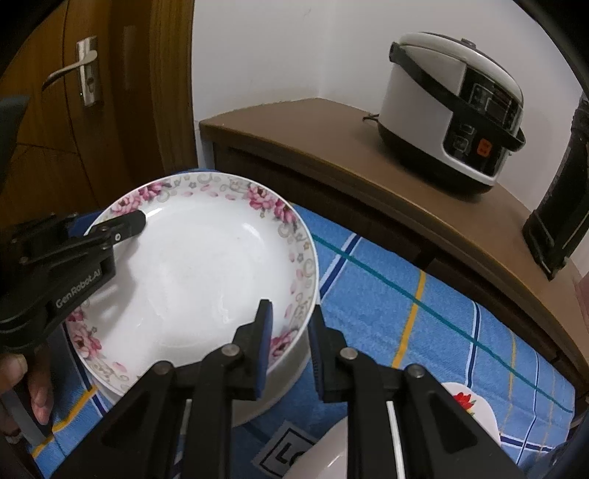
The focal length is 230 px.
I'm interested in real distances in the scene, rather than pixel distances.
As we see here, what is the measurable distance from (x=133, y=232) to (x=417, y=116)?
1.012 feet

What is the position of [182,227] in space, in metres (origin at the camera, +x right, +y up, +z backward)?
(-0.086, 0.020, -0.168)

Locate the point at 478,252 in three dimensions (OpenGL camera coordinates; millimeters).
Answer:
(200, 0, -174)

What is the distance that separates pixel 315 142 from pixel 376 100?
1.185 ft

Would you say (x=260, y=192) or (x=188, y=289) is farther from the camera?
(x=260, y=192)

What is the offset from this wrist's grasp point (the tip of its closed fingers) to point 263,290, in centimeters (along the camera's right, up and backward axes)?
(-1.8, 1.1, -2.1)

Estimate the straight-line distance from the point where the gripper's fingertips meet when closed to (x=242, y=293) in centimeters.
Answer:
4.0

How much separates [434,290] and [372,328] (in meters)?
0.085

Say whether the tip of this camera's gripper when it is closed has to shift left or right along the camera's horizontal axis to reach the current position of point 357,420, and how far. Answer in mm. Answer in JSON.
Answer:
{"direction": "right", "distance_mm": 17}

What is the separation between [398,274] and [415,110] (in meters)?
0.191

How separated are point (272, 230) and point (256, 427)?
0.449 ft

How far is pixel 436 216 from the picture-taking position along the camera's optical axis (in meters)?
0.192

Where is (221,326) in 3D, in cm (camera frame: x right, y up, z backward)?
(-4.4, -4.8, -13.6)

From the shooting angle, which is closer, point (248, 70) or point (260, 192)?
point (260, 192)

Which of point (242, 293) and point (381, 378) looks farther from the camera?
point (242, 293)

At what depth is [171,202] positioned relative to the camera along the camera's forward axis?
17.2 cm

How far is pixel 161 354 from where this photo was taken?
0.114m

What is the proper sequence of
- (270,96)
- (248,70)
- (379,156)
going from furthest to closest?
(270,96), (248,70), (379,156)

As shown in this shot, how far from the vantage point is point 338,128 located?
0.323m

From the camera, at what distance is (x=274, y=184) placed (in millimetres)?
294

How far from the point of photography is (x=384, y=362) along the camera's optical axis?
0.458 feet

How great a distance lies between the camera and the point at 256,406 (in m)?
0.106

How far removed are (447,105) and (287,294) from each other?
0.819 feet

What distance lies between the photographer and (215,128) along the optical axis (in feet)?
0.942

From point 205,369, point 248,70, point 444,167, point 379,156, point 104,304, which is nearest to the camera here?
point 205,369

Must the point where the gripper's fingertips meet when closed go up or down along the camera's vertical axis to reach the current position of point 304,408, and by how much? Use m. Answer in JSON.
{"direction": "down", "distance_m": 0.061}

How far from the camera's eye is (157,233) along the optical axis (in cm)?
16.0
